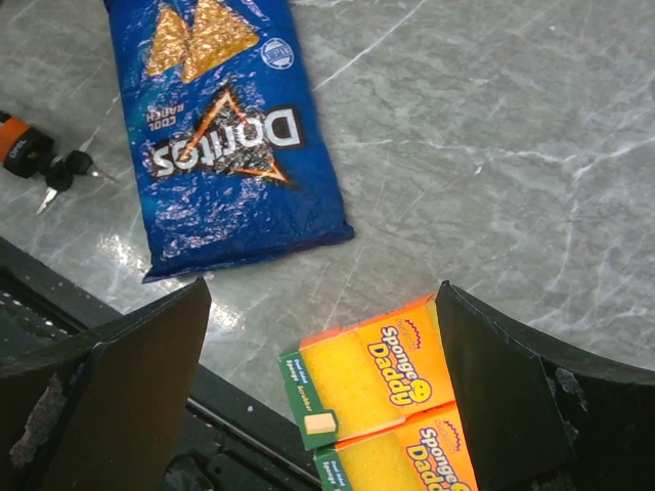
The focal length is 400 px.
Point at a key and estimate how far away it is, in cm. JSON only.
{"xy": [57, 179], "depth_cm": 37.6}
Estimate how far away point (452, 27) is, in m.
0.377
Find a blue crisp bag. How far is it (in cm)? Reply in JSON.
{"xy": [237, 181], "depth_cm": 33.8}
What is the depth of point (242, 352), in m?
0.361
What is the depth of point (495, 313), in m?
0.109
